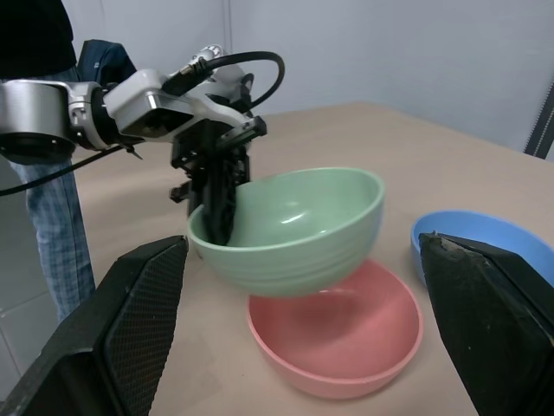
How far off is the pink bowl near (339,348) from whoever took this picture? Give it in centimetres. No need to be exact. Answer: ~27 cm
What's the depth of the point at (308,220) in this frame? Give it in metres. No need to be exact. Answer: ~0.30 m
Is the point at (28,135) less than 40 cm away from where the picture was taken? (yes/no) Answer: yes
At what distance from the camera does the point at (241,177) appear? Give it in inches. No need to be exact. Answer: ~12 in
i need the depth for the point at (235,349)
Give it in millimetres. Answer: ~275 mm
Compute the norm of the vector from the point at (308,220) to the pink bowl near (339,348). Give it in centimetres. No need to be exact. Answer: ~11 cm
